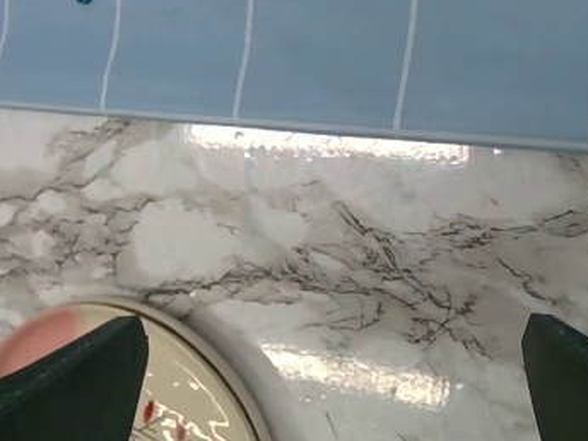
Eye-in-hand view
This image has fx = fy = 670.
Input: So how far away from us is the spot at x=299, y=258 in this picture? [m] Reply in plain English.
Output: The distance between the lens and the spot at x=299, y=258 is 0.326 meters.
Input: depth of the spot at x=421, y=23
[m] Reply in plain English.
Output: The z-distance from the camera to the spot at x=421, y=23 is 0.288 meters.
Input: dist the spot at x=517, y=163 to the spot at x=421, y=23? [m] Reply in plain English.
Output: The real-world distance between the spot at x=517, y=163 and the spot at x=421, y=23 is approximately 0.073 meters.
Input: I need the depth offset of the spot at x=517, y=163 relative to the spot at x=575, y=354, please. [m] Reply in plain English.
Output: The additional distance from the camera to the spot at x=517, y=163, beyond the spot at x=575, y=354, is 0.164 meters.
Input: Along the viewing direction, how far away is the spot at x=146, y=12? [m] Reply in plain English.
Output: Seen from the camera, the spot at x=146, y=12 lies at a depth of 0.357 meters.
Input: What's the range from the camera to the spot at x=282, y=308? [m] Reply in plain English.
Output: Seen from the camera, the spot at x=282, y=308 lies at a depth of 0.331 meters.
Input: Looking at this photo, what's the depth of the spot at x=462, y=135? [m] Reply in plain English.
Output: In this image, the depth of the spot at x=462, y=135 is roughly 0.280 meters.
Input: how far away is the spot at x=282, y=308 from the spot at x=146, y=12
[m] Reply in plain English.
Output: The vector from the spot at x=146, y=12 to the spot at x=282, y=308 has a length of 0.167 meters.
